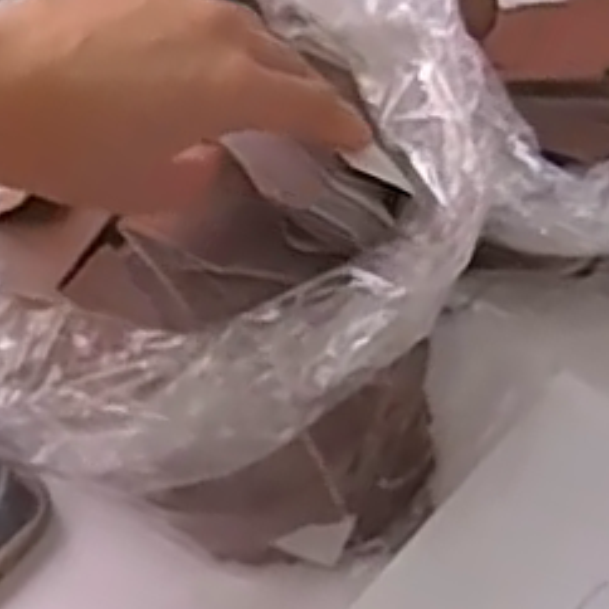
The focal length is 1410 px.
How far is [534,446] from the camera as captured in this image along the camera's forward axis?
0.490 meters

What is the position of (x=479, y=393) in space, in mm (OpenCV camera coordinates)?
(66, 34, 548)

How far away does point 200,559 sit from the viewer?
50.3 cm

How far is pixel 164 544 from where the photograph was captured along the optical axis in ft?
1.660

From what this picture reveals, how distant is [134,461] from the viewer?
17.38 inches

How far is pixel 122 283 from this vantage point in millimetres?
505

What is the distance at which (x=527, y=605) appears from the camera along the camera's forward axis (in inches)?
18.24

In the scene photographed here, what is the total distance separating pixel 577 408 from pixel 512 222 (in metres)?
0.069

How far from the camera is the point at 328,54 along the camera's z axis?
1.657 ft

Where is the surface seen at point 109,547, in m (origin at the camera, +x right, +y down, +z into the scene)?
(-0.070, 0.088, 0.504)

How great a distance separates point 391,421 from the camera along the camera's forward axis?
477 millimetres

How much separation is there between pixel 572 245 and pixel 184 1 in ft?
0.542

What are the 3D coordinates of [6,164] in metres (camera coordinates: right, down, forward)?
(-0.085, -0.040, 0.400)

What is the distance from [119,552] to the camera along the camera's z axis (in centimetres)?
50.4
